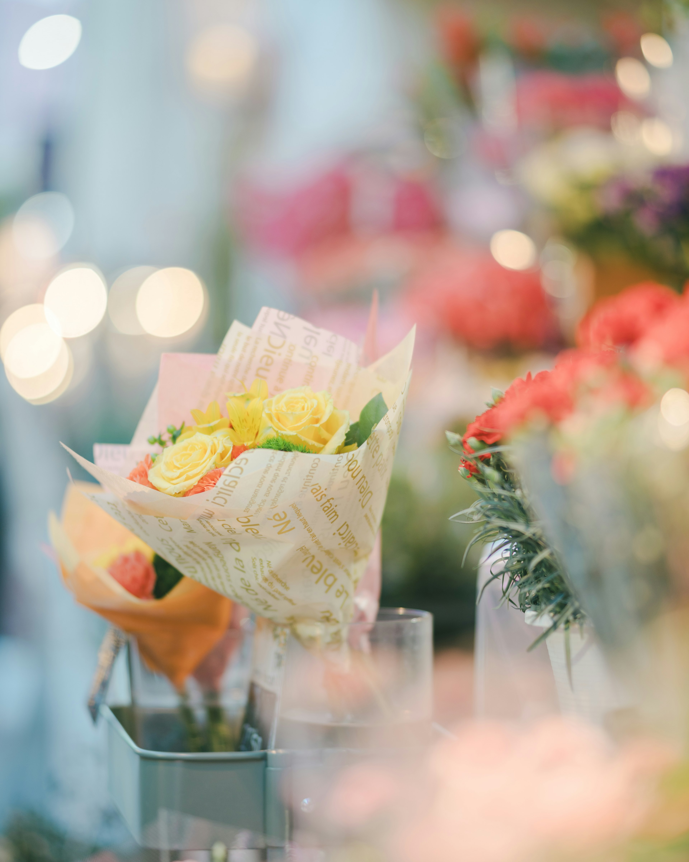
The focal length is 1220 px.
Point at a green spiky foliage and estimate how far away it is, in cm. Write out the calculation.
Pixel: (514, 539)
Endpoints: (454, 433), (559, 627)
Apparent size = sqrt((559 - 454)**2 + (627 - 433)**2) = 221 px
Physical size ~ 15.3 cm
Depth = focal length * physical size / apparent size = 1220 * 15.3 / 221 = 84.5 cm
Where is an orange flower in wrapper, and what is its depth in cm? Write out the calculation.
Pixel: (113, 598)
Endpoints: (51, 514), (204, 657)
Apparent size = sqrt((204 - 51)**2 + (657 - 514)**2) = 209 px
Physical size ~ 18.4 cm
Depth = focal length * physical size / apparent size = 1220 * 18.4 / 209 = 107.4 cm
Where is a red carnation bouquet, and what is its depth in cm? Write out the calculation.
Pixel: (482, 301)
Endpoints: (413, 277), (558, 330)
Apparent size = sqrt((558 - 413)**2 + (330 - 277)**2) = 154 px
Physical size ~ 24.0 cm
Depth = focal length * physical size / apparent size = 1220 * 24.0 / 154 = 190.1 cm
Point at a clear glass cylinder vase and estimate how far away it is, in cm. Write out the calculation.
Pixel: (360, 685)
Endpoints: (277, 728), (432, 649)
Apparent size = sqrt((432 - 277)**2 + (728 - 649)**2) = 174 px
Physical size ~ 13.9 cm
Depth = focal length * physical size / apparent size = 1220 * 13.9 / 174 = 97.5 cm
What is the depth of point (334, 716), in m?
0.963
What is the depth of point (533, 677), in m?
1.003
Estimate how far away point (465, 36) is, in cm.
211.7
